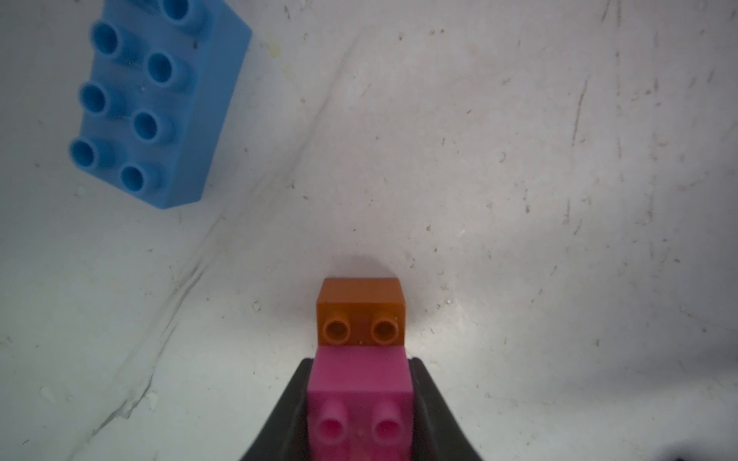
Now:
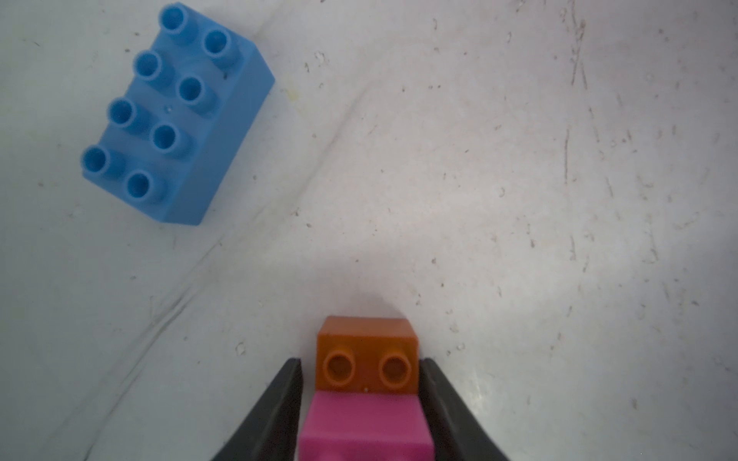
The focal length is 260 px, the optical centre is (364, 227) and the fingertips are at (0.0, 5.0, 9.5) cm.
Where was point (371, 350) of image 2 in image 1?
[364, 313]
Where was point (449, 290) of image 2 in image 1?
[442, 254]
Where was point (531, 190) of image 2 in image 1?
[533, 154]
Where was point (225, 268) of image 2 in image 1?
[232, 240]
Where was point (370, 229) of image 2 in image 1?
[366, 199]
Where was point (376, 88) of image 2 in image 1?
[368, 36]
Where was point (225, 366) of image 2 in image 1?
[245, 320]
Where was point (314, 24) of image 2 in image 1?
out of view
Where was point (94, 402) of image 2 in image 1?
[144, 347]
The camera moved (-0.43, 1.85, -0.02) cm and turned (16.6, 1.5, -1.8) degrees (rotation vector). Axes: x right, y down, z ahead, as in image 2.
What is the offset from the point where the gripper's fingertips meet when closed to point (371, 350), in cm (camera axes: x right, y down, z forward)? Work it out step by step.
Same point in image 1: (364, 313)
Lens distortion: small
Corrected for the turn = (364, 313) rotated by (-16.6, -1.5, 1.8) degrees = (352, 408)
Parallax in y = 408 - 350 = 58 px
Pixels from centre = 408 - 227 = 181 px
Depth = (focal length × move down - pixels from centre × move ahead) / parallax = (260 × 1.85 - 181 × (-0.02)) / 58 = (481 - (-3.62)) / 58 = 484.62 / 58 = 8.4 cm
Right of the camera ≈ 0.2 cm
Down from the camera ≈ 3.7 cm
Offset = (right, down, depth) - fingertips = (0.2, 3.7, 8.4) - (0.0, 5.0, 9.5) = (0.2, -1.3, -1.1) cm
Between the fingers? maybe
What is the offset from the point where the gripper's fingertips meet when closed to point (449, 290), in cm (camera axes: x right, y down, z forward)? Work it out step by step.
Same point in image 1: (442, 254)
Lens distortion: small
Corrected for the turn = (442, 254) rotated by (-16.6, -1.5, 1.8) degrees = (438, 337)
Parallax in y = 337 - 290 = 47 px
Pixels from centre = 337 - 227 = 110 px
Depth = (focal length × move down - pixels from centre × move ahead) / parallax = (260 × 1.85 - 110 × (-0.02)) / 47 = (481 - (-2.2)) / 47 = 483.2 / 47 = 10.3 cm
Right of the camera ≈ 3.4 cm
Down from the camera ≈ 2.3 cm
Offset = (right, down, depth) - fingertips = (3.4, 2.3, 10.3) - (0.0, 5.0, 9.5) = (3.4, -2.7, 0.8) cm
Between the fingers? no
